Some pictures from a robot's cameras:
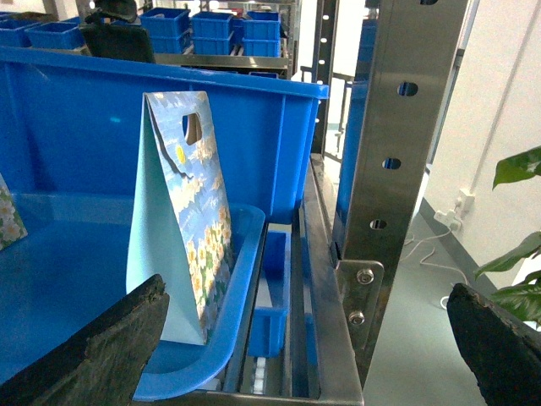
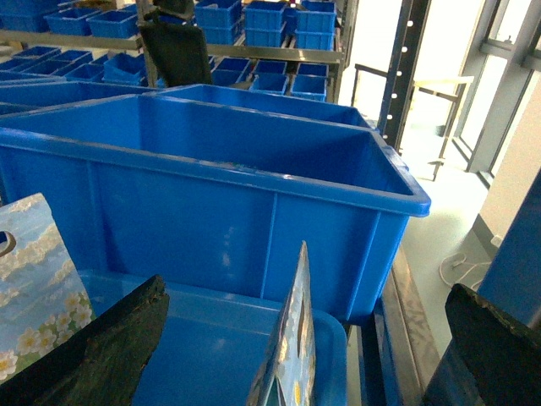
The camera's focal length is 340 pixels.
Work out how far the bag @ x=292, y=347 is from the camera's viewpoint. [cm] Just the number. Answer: 18.3
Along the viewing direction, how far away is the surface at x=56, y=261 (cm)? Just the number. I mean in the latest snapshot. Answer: 28.8
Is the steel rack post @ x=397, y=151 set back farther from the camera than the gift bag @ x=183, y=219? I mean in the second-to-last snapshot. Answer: yes
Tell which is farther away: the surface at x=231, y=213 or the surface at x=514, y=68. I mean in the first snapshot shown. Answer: surface at x=514, y=68
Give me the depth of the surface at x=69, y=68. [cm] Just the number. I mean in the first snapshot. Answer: 34.7
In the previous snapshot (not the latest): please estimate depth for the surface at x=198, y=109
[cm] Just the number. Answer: 24.4
